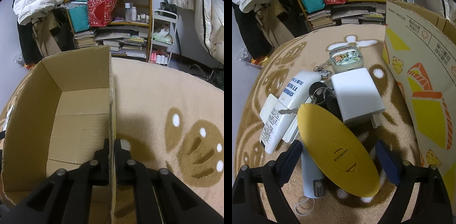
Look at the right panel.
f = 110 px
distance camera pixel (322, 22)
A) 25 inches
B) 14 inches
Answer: A)
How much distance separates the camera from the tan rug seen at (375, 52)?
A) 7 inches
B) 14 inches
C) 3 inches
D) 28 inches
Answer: A)
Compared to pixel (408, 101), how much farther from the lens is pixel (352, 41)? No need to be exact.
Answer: 3 inches.
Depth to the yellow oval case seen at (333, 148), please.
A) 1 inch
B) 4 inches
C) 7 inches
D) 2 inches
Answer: B)
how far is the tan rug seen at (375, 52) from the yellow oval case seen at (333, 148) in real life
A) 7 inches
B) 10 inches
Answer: A)
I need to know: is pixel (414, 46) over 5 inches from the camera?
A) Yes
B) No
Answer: B)
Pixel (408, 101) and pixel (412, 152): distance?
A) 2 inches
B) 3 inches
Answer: B)
